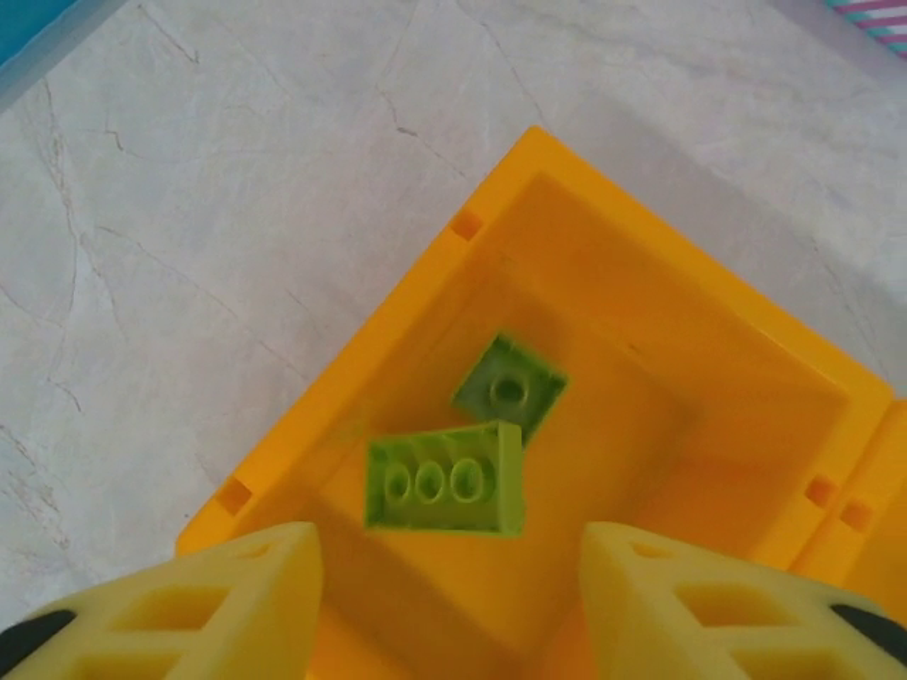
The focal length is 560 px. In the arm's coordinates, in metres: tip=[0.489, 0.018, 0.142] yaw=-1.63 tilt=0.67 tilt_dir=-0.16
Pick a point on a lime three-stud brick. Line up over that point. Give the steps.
Lime three-stud brick: at (444, 482)
Spot straight below the gripper: (427, 508)
Error right in the image ≈ 0.005 m
Error up in the image ≈ 0.008 m
Image right, in the arm's axes = (cos(yaw), sin(yaw)) = (cos(-1.63), sin(-1.63)) = (-0.059, -0.998)
Image up, in the arm's axes = (-sin(yaw), cos(yaw)) = (0.998, -0.059)
Move = error right × image right + error up × image up = 0.005 × (-0.059, -0.998) + 0.008 × (0.998, -0.059) = (0.008, -0.005) m
Goal = tip + move = (0.489, 0.018) + (0.008, -0.005) = (0.497, 0.013) m
Length of the move = √(0.008² + (-0.005)²) = 0.009 m
Lined up before moving (within 0.02 m)? 0.009 < 0.02, so yes
